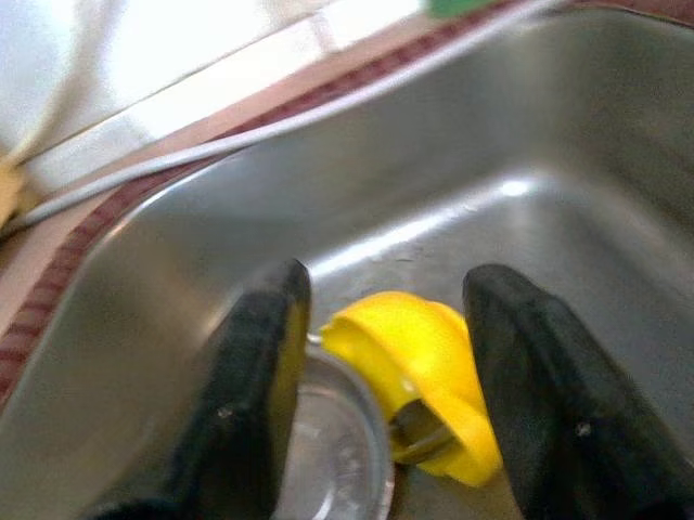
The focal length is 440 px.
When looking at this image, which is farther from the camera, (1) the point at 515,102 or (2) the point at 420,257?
(2) the point at 420,257

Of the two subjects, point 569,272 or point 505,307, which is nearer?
point 505,307

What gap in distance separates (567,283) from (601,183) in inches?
3.11

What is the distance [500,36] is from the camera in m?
0.288

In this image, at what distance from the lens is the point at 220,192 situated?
33.6 centimetres

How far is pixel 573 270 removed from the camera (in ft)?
1.038

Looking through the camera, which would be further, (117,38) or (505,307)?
(117,38)

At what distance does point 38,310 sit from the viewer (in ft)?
0.877

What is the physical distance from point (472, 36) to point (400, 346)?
0.222 meters

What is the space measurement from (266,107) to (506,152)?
0.662 feet

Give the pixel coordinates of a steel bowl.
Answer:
(335, 434)

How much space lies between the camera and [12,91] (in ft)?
1.151

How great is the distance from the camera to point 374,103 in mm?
313

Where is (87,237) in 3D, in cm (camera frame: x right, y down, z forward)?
(-19.2, -1.3, 32.2)

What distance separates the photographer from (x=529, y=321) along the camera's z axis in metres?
0.070

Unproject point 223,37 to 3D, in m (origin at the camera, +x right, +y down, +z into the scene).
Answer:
(-0.099, -0.180, 0.356)

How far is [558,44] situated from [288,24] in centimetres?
21.0

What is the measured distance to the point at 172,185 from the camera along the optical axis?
13.05 inches
